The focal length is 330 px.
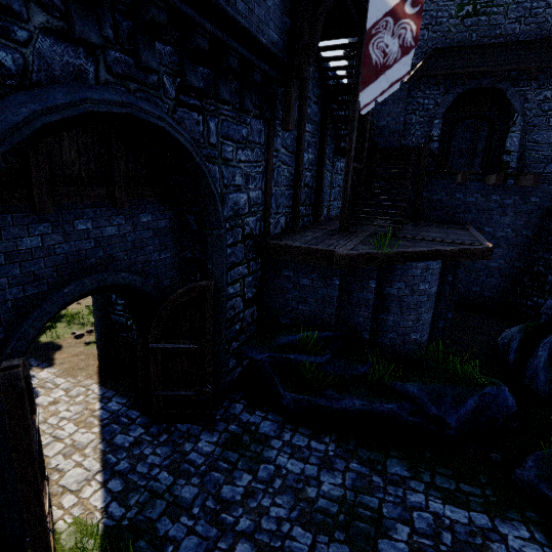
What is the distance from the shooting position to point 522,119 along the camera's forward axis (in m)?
14.4

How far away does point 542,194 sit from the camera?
48.2ft

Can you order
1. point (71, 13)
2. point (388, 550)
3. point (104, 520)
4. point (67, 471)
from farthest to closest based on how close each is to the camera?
point (67, 471)
point (104, 520)
point (388, 550)
point (71, 13)

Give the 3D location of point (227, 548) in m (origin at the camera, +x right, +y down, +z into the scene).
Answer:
(-0.75, 4.20, 5.20)

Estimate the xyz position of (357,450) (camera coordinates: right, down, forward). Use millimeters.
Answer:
(1701, 3614, 6999)

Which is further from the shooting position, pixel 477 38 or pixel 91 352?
pixel 477 38

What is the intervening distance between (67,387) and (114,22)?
339 inches

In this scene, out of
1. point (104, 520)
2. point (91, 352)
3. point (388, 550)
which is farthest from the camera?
point (91, 352)

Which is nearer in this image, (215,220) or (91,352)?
(215,220)

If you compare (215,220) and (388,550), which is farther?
(215,220)

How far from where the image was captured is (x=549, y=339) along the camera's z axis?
9.66 metres

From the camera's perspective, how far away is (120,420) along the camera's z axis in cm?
781

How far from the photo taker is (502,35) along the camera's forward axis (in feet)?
45.8

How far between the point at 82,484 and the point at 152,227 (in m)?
5.05

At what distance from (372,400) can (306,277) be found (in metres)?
3.55

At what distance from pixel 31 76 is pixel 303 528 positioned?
23.8 feet

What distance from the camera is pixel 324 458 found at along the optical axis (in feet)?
22.4

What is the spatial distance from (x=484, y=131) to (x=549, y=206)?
732 centimetres

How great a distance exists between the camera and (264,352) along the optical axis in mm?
8498

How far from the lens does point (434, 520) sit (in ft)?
17.8

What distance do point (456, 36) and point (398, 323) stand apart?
45.9ft

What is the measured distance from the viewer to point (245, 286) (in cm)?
897

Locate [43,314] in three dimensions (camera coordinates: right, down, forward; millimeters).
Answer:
(-3414, 563, 4760)
